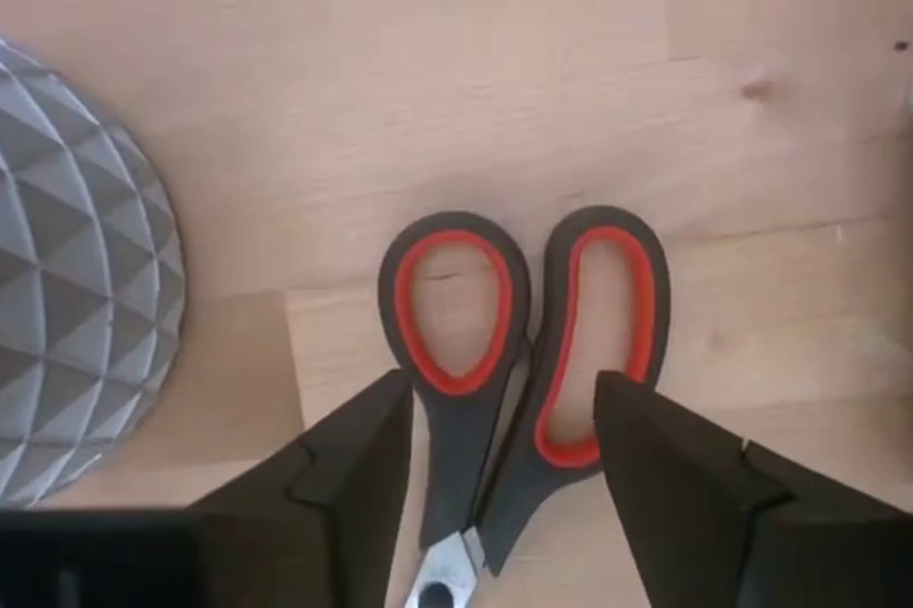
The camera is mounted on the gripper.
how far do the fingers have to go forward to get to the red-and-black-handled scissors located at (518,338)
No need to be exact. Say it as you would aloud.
Thirty-seven millimetres
